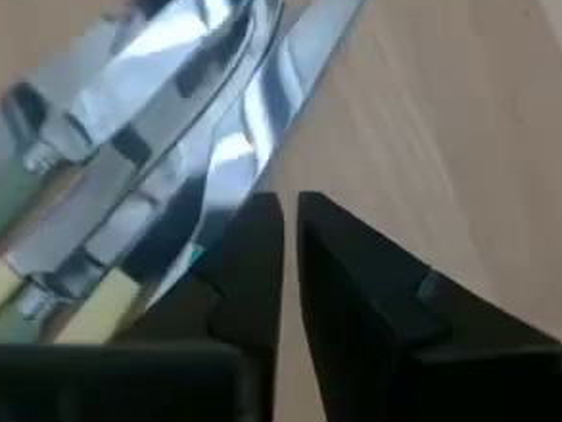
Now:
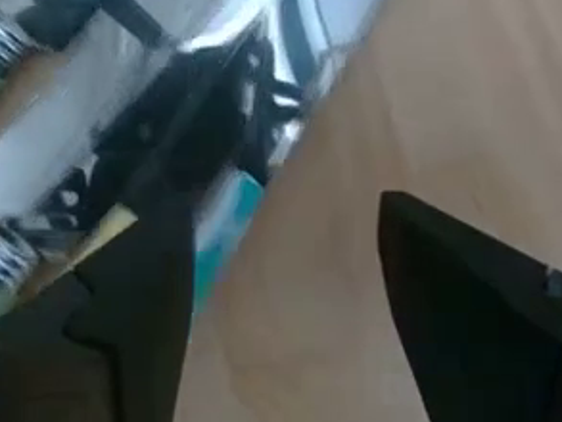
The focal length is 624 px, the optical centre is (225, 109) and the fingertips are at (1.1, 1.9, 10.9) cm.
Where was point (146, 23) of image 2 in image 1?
[139, 147]
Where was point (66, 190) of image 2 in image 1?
[81, 257]
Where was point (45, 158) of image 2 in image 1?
[71, 232]
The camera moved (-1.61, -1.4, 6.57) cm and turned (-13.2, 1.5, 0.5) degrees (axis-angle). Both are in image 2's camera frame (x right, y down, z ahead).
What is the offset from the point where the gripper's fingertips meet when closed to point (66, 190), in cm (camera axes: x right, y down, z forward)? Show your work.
Match in image 1: (81, 257)
Lens distortion: small
With the camera's turn undone = (81, 257) rotated by (13.2, -1.5, -0.5) degrees = (68, 112)
Disparity in y = 112 - 190 = -78 px
Pixels from centre = 112 - 109 = 3 px
Depth = (focal length * move down - pixels from centre * move ahead) / disparity = (624 * (-1.4) - 3 * 6.57) / (-78) = (-873.6 - 19.71) / (-78) = -893.31 / (-78) = 11.5 cm
Right of the camera = (x - centre x) * depth / focal length = (66 - 225) * 11.5 / 624 = -2.9 cm
Down from the camera = (y - centre y) * depth / focal length = (190 - 109) * 11.5 / 624 = 1.5 cm
From the fingertips = (right, down, depth) - fingertips = (-2.9, 1.5, 11.5) - (1.1, 1.9, 10.9) = (-4.0, -0.4, 0.6) cm
Would the fingertips close on that exact spot? maybe
